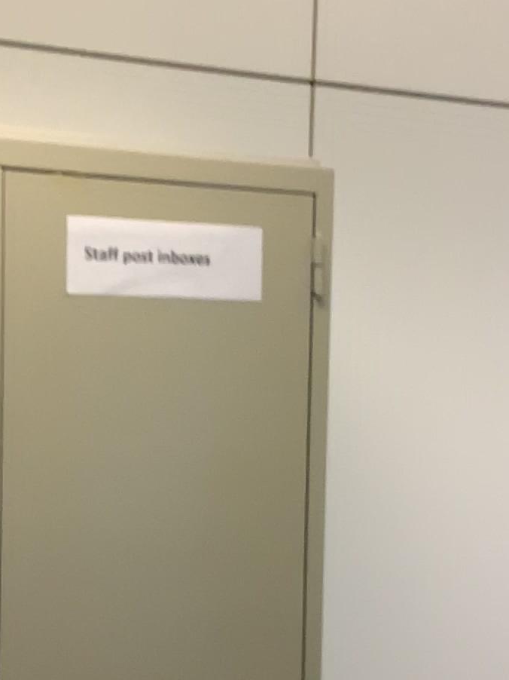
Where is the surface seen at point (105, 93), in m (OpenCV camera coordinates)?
(-0.27, -0.44, 2.18)

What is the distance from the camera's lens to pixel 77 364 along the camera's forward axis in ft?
5.38

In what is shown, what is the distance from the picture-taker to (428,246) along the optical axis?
8.23 feet

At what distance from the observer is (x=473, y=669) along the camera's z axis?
2570 mm

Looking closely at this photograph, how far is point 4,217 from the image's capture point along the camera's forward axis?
5.25ft

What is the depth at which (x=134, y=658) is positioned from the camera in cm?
168

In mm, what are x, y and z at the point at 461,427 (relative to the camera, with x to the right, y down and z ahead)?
(433, 182, 2551)

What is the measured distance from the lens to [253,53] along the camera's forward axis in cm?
233

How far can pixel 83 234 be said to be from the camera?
5.40 ft

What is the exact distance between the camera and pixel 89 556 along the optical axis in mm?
1650

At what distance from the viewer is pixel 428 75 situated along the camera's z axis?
2.50 m

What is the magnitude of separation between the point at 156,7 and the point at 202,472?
945mm

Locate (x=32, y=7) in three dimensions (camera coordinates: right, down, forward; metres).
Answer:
(-0.39, -0.58, 2.13)
